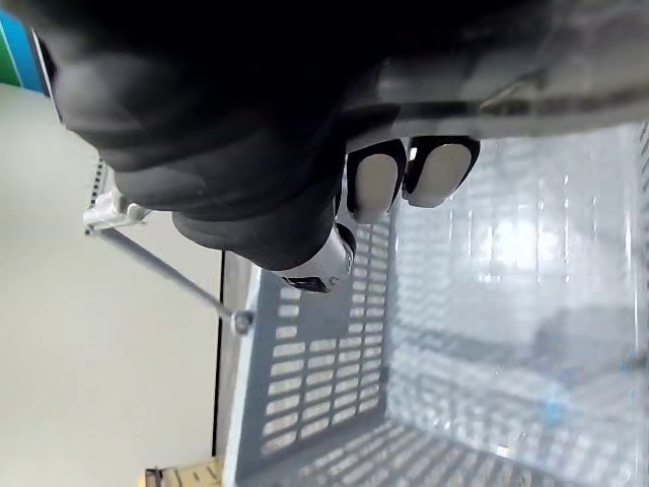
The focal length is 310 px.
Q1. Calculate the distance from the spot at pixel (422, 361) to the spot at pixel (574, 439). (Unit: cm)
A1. 12.1 cm.

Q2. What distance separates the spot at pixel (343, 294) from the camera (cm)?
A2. 28.2 cm.

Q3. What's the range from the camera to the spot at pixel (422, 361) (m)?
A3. 0.300 m.

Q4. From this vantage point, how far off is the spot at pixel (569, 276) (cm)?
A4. 23.6 cm.

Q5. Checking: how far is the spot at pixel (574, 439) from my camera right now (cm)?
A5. 21.9 cm.

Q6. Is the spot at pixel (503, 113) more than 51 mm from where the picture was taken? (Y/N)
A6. Y.

